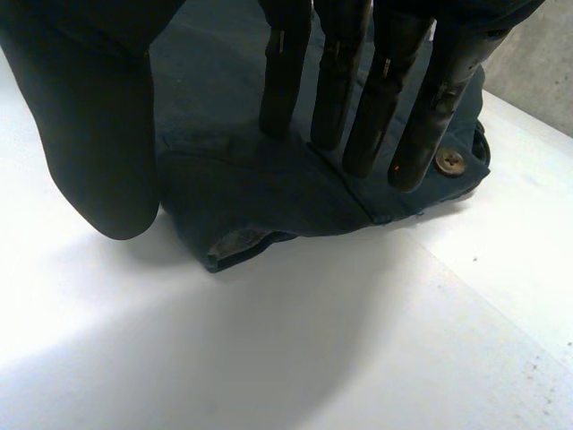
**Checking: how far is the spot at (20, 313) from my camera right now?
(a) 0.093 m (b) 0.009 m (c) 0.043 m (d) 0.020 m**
(a)

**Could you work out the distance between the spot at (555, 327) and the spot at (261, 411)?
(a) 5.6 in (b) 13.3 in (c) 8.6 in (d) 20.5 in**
(a)

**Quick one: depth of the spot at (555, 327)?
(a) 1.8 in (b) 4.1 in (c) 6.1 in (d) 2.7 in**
(c)

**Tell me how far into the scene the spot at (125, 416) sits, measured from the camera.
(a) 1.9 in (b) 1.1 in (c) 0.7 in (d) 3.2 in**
(d)

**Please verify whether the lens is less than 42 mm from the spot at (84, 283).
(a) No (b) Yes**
(a)

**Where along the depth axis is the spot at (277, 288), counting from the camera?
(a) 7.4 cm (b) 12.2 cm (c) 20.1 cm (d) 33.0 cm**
(b)

